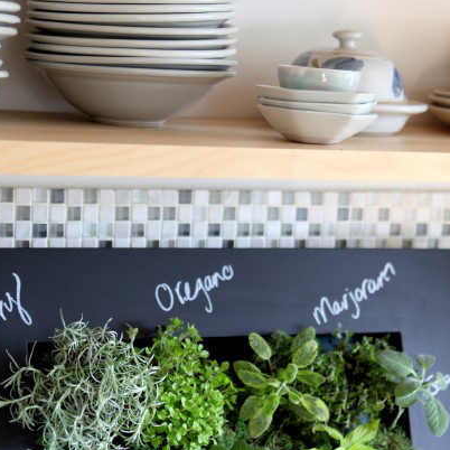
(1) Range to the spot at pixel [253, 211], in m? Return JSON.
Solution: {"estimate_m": 1.785}
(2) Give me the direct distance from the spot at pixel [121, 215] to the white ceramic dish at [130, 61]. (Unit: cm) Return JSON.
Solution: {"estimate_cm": 26.1}
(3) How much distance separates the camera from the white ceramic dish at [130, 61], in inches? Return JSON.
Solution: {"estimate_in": 59.4}
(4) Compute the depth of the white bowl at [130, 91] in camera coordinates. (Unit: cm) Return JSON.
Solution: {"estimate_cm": 154.6}
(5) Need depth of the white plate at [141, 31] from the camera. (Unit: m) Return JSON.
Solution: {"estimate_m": 1.505}
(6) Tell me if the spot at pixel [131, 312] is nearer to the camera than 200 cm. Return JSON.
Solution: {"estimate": true}
